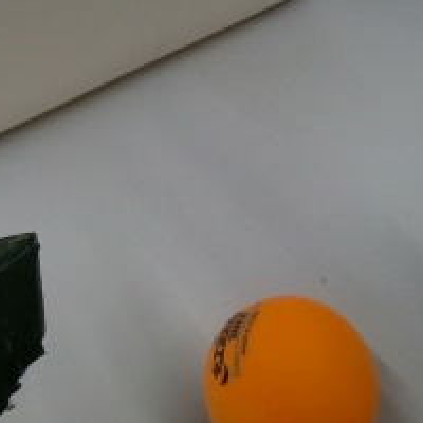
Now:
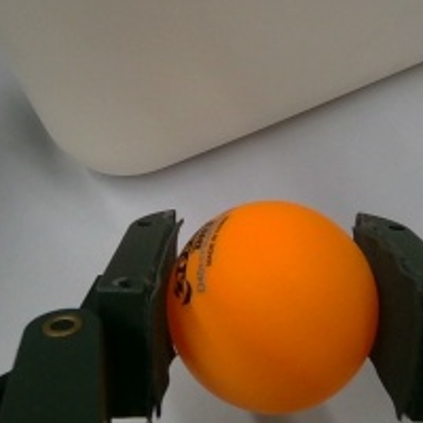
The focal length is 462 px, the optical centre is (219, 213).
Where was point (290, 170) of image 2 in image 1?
[69, 146]
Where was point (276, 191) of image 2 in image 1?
[52, 166]
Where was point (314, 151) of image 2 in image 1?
[93, 128]
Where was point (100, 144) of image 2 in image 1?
out of view
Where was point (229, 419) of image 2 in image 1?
out of view
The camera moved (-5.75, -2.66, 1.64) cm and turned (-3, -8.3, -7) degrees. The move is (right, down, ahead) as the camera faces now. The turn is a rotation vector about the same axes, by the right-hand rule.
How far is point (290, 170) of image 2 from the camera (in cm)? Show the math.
Same point in image 1: (69, 146)
Lens distortion: small
With the camera's turn undone = (69, 146) rotated by (3, 8.3, 7) degrees = (149, 110)
Shift in x = 149 - 290 = -141 px
Pixels from centre = 149 - 219 = -70 px
Depth = (focal length · move right - pixels from centre · move ahead) / shift = (462 · (-5.75) - (-70) · 1.64) / (-141) = (-2656.5 - (-114.8)) / (-141) = -2541.7 / (-141) = 18.0 cm
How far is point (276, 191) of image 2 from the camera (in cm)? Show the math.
Same point in image 1: (52, 166)
Lens distortion: small
With the camera's turn undone = (52, 166) rotated by (3, 8.3, 7) degrees = (131, 128)
Shift in x = 131 - 276 = -145 px
Pixels from centre = 131 - 219 = -88 px
Depth = (focal length · move right - pixels from centre · move ahead) / shift = (462 · (-5.75) - (-88) · 1.64) / (-145) = (-2656.5 - (-144.32)) / (-145) = -2512.18 / (-145) = 17.3 cm
